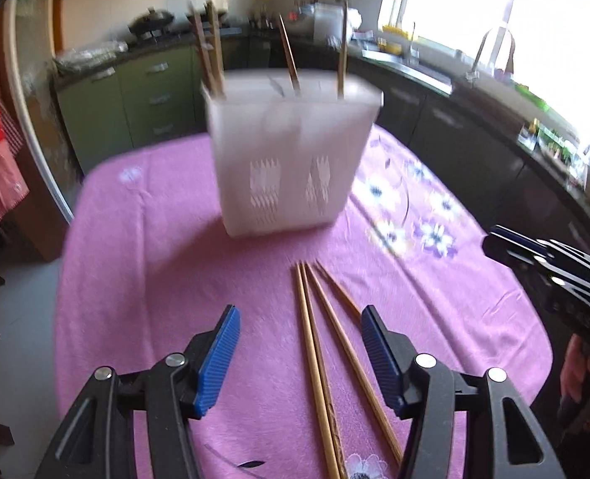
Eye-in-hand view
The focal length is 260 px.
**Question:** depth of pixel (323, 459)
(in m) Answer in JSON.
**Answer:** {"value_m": 0.146}

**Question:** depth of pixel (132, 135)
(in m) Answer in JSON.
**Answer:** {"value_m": 1.348}

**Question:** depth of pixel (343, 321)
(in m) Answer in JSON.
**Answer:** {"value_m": 0.229}

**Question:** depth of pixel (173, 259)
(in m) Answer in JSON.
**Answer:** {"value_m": 0.252}

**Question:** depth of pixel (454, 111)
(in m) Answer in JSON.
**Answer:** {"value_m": 0.651}

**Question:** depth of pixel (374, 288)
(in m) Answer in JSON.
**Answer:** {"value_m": 0.255}

